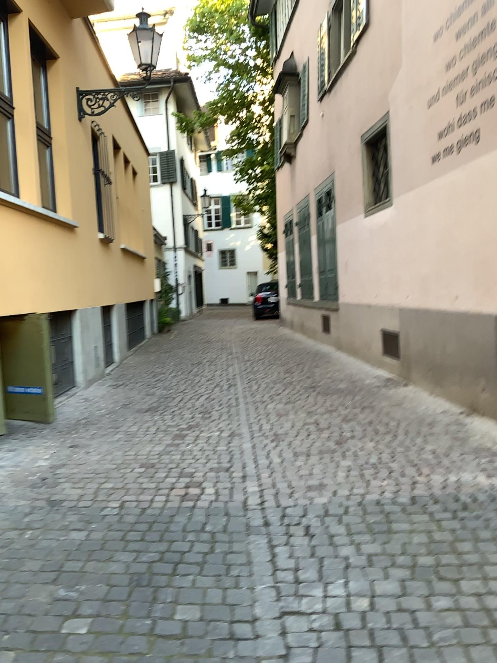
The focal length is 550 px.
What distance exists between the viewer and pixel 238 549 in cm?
276

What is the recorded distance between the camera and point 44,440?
4555 millimetres

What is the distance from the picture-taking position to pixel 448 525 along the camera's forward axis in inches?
113

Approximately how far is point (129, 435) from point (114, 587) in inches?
94.0

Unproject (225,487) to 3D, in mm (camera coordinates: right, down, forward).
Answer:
(-143, 1051, 3584)

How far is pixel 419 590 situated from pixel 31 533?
1941 millimetres

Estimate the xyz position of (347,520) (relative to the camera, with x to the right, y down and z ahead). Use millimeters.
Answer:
(545, 1075, 3037)

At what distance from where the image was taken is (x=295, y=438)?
452 cm

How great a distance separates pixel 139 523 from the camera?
9.96 ft

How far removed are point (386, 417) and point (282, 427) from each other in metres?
0.92

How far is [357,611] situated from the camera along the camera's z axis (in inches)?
86.7

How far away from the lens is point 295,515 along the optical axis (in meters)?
3.13

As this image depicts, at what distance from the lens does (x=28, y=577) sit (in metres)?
2.46

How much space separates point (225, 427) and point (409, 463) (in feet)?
5.63

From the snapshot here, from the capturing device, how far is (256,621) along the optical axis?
218 centimetres

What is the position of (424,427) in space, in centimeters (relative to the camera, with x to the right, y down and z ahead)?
(145, 84, 453)

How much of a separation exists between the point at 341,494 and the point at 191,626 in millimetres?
1486
